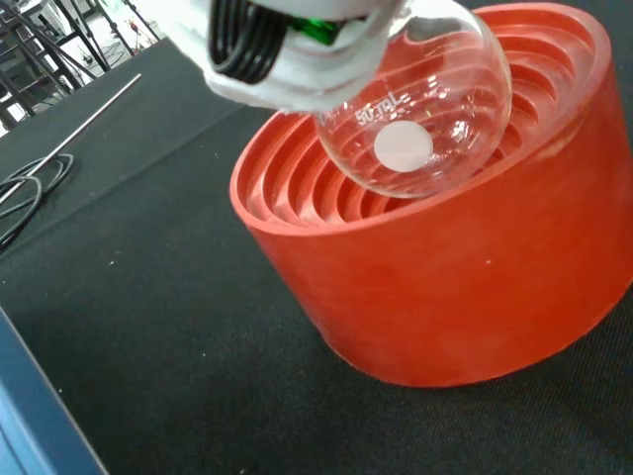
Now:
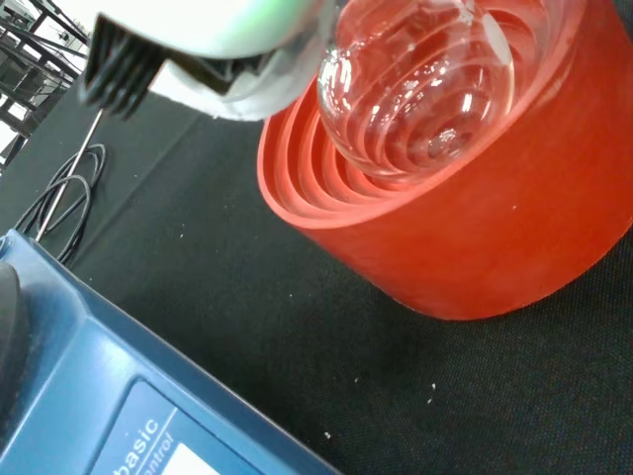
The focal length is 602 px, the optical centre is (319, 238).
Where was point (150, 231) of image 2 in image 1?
[84, 249]
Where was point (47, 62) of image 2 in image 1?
[62, 76]
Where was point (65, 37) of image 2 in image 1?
[89, 60]
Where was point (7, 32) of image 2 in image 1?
[34, 38]
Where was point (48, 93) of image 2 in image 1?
[52, 104]
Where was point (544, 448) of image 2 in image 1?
out of view
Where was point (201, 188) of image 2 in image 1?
[151, 220]
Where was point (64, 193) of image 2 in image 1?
[16, 191]
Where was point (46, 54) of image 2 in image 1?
[64, 69]
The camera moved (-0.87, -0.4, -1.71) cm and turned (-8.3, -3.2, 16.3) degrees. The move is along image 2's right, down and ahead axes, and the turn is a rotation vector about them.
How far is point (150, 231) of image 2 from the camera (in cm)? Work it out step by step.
Same point in image 1: (84, 249)
Lens distortion: small
With the camera's turn undone = (84, 249) rotated by (8.3, 3.2, -16.3) degrees = (122, 223)
Parallax in x = 122 - 150 = -28 px
Pixels from centre = 122 - 319 = -197 px
Depth = (focal length × move right - pixels from centre × move ahead) / parallax = (602 × (-0.87) - (-197) × (-1.71)) / (-28) = (-523.74 - 336.87) / (-28) = -860.61 / (-28) = 30.7 cm
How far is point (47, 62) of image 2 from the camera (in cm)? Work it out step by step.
Same point in image 1: (62, 76)
Lens distortion: small
With the camera's turn undone = (62, 76) rotated by (8.3, 3.2, -16.3) degrees = (43, 62)
Parallax in x = 43 - 47 = -4 px, too small to triangulate
Depth ≈ 312.7 cm
